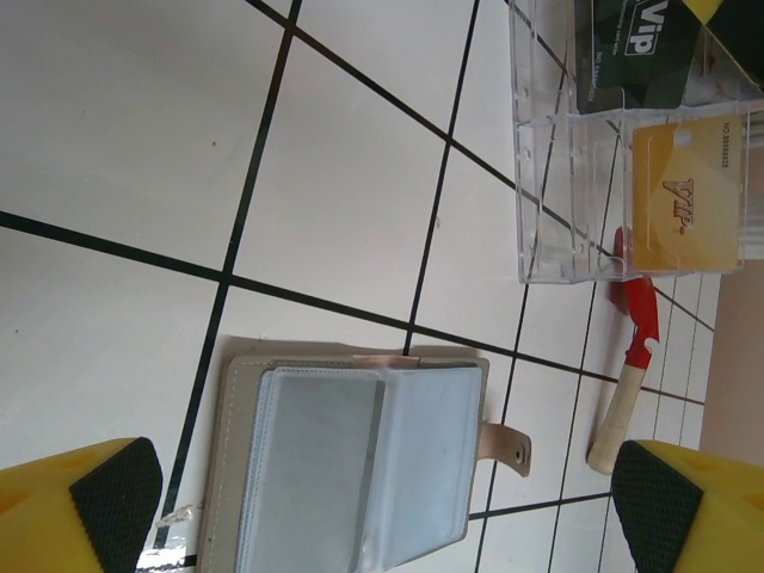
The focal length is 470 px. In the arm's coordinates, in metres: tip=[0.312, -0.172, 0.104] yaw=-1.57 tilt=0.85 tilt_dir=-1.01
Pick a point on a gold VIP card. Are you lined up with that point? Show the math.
Gold VIP card: pixel (683, 197)
Going straight down, the gripper lands at: (191, 378)
Error right in the image ~ 0.258 m
Error up in the image ~ 0.079 m
Image right, in the arm's axes = (cos(yaw), sin(yaw)) = (cos(-1.57), sin(-1.57)) = (0.001, -1.000)
Image up, in the arm's axes = (-sin(yaw), cos(yaw)) = (1.000, 0.001)
Move = error right * image right + error up * image up = 0.258 * (0.001, -1.000) + 0.079 * (1.000, 0.001) = (0.079, -0.258) m
Goal = tip + move = (0.312, -0.172) + (0.079, -0.258) = (0.391, -0.430) m
Distance to move = sqrt(0.079**2 + (-0.258)**2) = 0.270 m
Lined up (within 0.02 m)? 0.270 >= 0.02, so no
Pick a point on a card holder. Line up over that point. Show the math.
Card holder: pixel (346, 460)
Going straight down, the gripper lands at: (191, 378)
Error right in the image ~ 0.060 m
Error up in the image ~ -0.043 m
Image right, in the arm's axes = (cos(yaw), sin(yaw)) = (cos(-1.57), sin(-1.57)) = (0.001, -1.000)
Image up, in the arm's axes = (-sin(yaw), cos(yaw)) = (1.000, 0.001)
Move = error right * image right + error up * image up = 0.060 * (0.001, -1.000) + (-0.043) * (1.000, 0.001) = (-0.043, -0.060) m
Goal = tip + move = (0.312, -0.172) + (-0.043, -0.060) = (0.269, -0.232) m
Distance to move = sqrt((-0.043)**2 + (-0.060)**2) = 0.074 m
Lined up before the move (within 0.02 m)? 0.074 >= 0.02, so no
